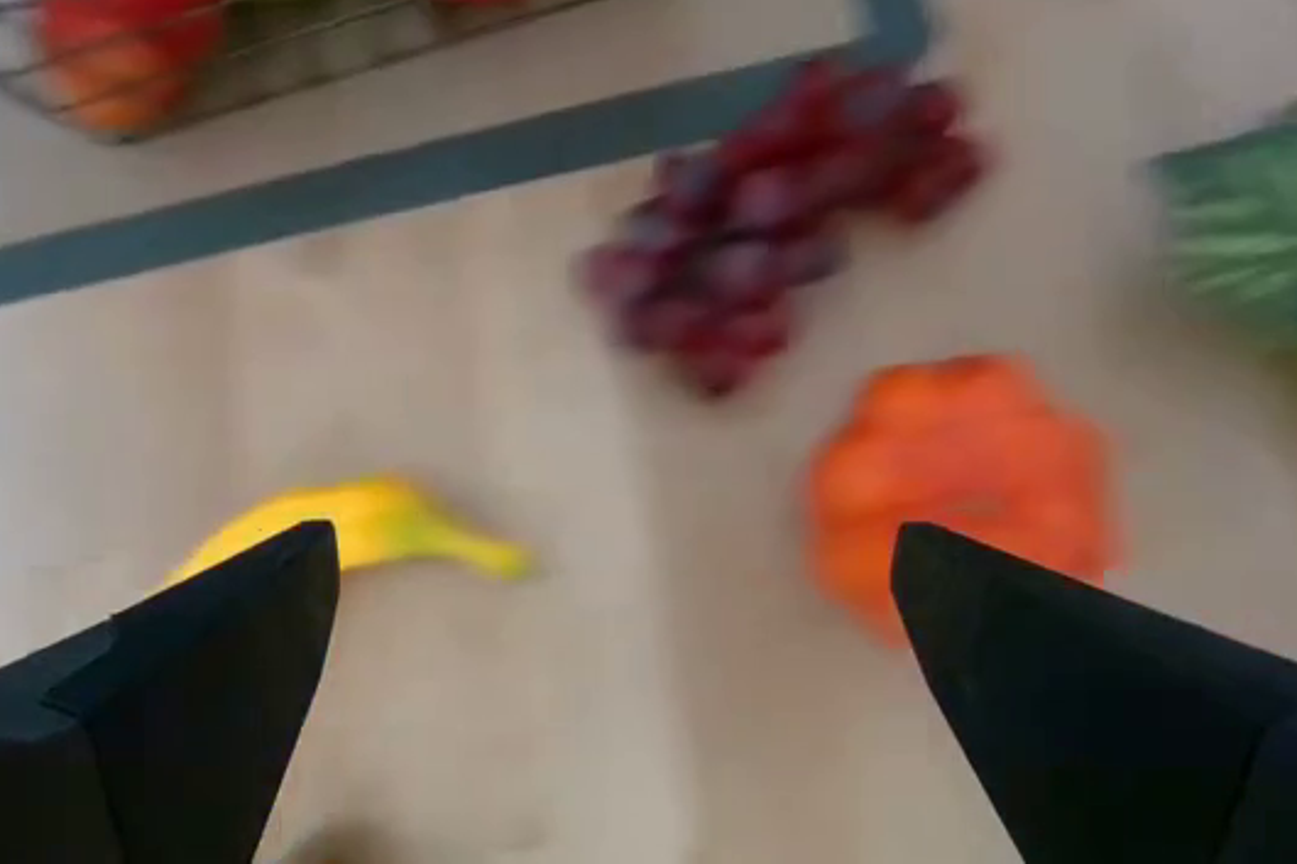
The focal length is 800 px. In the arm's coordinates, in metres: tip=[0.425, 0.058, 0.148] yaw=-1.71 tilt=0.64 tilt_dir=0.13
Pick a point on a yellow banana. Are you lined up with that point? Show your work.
Yellow banana: pixel (392, 529)
Where the gripper would land, going straight down: (667, 613)
Error right in the picture ≈ -0.082 m
Error up in the picture ≈ 0.025 m
Picture right, in the arm's axes = (cos(yaw), sin(yaw)) = (cos(-1.71), sin(-1.71)) = (-0.139, -0.990)
Picture up, in the arm's axes = (-sin(yaw), cos(yaw)) = (0.990, -0.139)
Move = error right × picture right + error up × picture up = -0.082 × (-0.139, -0.990) + 0.025 × (0.990, -0.139) = (0.036, 0.078) m
Goal = tip + move = (0.425, 0.058) + (0.036, 0.078) = (0.461, 0.136) m
Distance to move = √(0.036² + 0.078²) = 0.086 m
Lined up (within 0.02 m)? 0.086 ≥ 0.02, so no
